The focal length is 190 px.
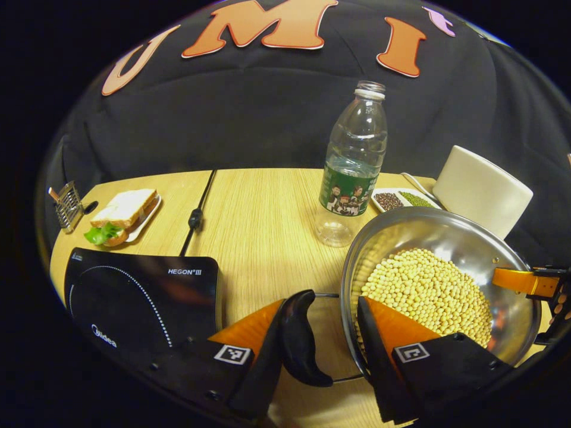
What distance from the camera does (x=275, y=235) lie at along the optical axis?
0.253 m

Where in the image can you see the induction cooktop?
(141,297)

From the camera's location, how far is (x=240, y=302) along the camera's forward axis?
0.172 meters

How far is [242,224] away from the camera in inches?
10.61

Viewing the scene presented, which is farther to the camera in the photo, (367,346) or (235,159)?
(235,159)

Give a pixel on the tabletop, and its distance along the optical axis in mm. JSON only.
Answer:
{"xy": [260, 202], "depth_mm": 314}

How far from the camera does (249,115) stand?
0.363 metres

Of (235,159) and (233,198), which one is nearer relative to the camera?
(233,198)

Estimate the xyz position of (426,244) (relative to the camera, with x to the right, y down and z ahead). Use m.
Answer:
(0.165, 0.041, 0.178)

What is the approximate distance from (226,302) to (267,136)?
0.381 meters

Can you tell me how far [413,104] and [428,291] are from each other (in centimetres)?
52.1

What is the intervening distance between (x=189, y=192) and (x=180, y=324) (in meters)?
0.288

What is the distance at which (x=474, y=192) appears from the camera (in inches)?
7.71

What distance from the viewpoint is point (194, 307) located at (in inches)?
4.90

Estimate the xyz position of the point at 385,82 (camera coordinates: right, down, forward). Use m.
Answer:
(0.223, -0.378, 0.311)

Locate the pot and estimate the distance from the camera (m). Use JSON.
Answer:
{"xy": [445, 238], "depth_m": 0.170}

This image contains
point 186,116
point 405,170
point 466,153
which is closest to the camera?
point 466,153

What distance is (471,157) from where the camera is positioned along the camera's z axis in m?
0.198

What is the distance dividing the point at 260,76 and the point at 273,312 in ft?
1.491

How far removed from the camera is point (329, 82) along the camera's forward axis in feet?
1.055
